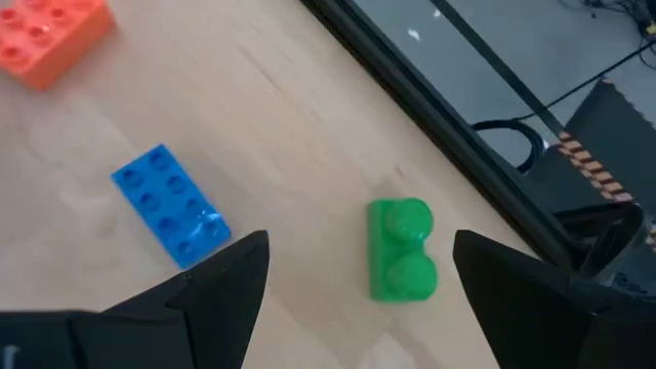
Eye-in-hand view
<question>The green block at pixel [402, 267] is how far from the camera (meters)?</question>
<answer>approximately 0.185 m</answer>
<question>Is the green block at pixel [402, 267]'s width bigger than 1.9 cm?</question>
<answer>yes</answer>
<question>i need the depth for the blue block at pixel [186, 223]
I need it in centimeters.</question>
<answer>approximately 17.4 cm</answer>
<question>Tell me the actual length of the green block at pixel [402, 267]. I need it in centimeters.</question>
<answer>approximately 5.8 cm</answer>
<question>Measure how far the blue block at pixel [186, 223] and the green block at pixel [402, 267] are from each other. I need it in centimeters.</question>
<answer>approximately 11.9 cm</answer>
